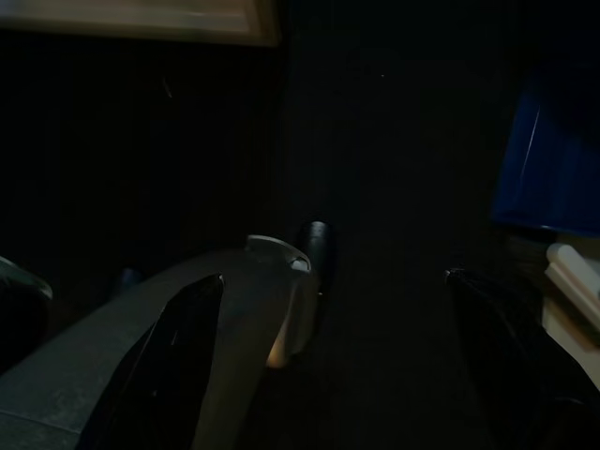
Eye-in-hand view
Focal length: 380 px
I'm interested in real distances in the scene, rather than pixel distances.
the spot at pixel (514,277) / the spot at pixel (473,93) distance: 29.1 cm.
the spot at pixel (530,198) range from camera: 53.5 cm.
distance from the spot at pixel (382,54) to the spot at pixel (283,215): 29.1 cm.
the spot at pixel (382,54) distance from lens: 56.7 cm.
